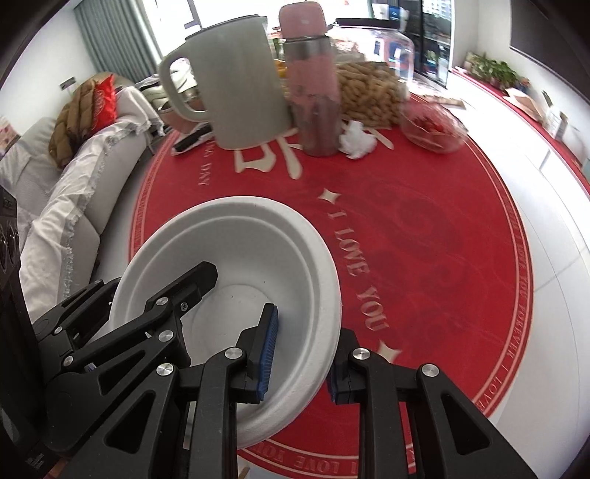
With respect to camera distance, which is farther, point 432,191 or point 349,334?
point 432,191

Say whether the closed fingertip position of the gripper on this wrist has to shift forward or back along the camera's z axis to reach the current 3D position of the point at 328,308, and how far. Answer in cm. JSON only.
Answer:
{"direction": "back", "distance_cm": 4.2}

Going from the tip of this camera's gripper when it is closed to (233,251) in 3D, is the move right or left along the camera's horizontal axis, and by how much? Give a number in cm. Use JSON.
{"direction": "left", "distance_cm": 4.3}

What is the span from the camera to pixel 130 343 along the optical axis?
0.268 feet

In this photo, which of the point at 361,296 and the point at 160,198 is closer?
the point at 361,296

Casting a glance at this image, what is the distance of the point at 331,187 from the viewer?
0.919 feet

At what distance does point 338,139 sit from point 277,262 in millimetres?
245

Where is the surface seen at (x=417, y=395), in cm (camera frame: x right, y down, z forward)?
(4.4, 5.2, 6.2)

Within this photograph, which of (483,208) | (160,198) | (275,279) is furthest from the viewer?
(160,198)

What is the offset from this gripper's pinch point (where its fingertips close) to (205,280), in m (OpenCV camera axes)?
(-0.061, -0.018, 0.011)

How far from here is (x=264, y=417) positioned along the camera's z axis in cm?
6.8

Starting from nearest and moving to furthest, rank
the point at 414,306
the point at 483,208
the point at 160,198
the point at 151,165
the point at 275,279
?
the point at 275,279 < the point at 414,306 < the point at 483,208 < the point at 160,198 < the point at 151,165

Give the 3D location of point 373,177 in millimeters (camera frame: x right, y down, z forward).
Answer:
(103, -101, 282)

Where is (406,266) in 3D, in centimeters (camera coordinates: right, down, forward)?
(11.3, 1.6, 21.7)

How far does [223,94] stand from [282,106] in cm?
10.1

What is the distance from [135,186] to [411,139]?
145.8 cm

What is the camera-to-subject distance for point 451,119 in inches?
11.39

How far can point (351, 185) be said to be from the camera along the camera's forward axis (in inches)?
10.95

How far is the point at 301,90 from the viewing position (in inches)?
8.96

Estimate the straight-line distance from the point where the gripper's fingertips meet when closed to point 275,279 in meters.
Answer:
0.025

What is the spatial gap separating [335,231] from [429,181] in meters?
0.168

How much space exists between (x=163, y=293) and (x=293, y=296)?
75mm

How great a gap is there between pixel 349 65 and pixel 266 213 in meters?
0.391

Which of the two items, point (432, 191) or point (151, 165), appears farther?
point (151, 165)

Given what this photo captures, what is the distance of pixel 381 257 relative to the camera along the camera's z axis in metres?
0.225

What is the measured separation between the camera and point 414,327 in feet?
0.608

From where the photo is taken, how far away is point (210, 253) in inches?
5.81
